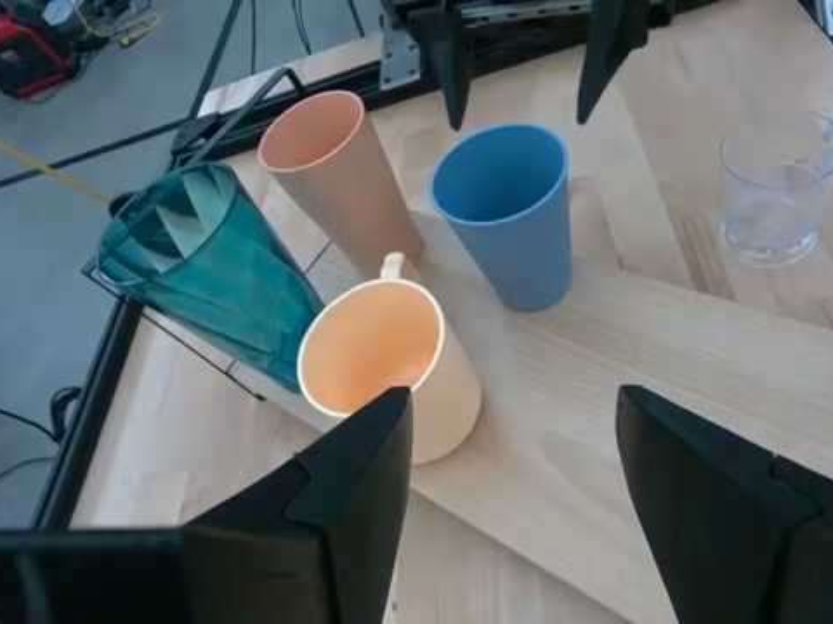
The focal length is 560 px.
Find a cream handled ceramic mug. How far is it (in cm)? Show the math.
Location: (382, 344)
Endpoints: (334, 302), (456, 446)
Span in pixels = √((456 − 334)² + (446 − 302)²) = 189 px
True span ≈ 11.0 cm
Distance from the camera = focal length × true span / span in pixels = 560 × 11.0 / 189 = 32.6 cm
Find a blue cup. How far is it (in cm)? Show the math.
Location: (502, 174)
Endpoints: (497, 127), (505, 304)
Span in pixels = √((505 − 497)² + (304 − 127)²) = 177 px
True span ≈ 11.2 cm
Distance from the camera = focal length × true span / span in pixels = 560 × 11.2 / 177 = 35.4 cm
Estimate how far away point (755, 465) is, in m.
0.072
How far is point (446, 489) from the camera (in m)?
0.332
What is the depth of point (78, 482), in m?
0.483
